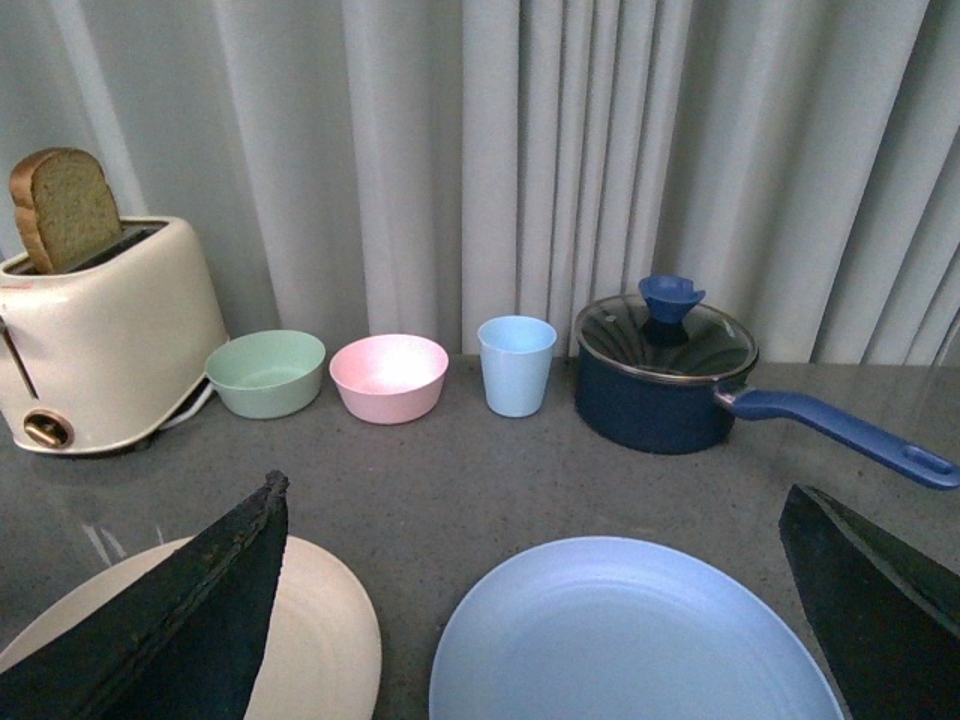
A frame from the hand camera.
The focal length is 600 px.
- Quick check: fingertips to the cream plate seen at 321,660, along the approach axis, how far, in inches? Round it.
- Roughly 6 in.
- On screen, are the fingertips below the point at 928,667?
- No.
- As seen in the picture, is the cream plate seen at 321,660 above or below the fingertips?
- In the picture, the cream plate seen at 321,660 is below the fingertips.
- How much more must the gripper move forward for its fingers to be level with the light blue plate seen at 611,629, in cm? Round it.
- 17 cm ahead.
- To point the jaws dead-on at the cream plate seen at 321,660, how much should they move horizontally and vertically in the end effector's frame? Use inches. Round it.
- It's 4 in left and 10 in down in the gripper's frame.
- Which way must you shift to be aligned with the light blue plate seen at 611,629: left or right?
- Right, judging by the image.
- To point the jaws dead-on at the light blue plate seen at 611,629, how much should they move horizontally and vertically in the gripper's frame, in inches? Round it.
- Shift 3 in right and 11 in down.
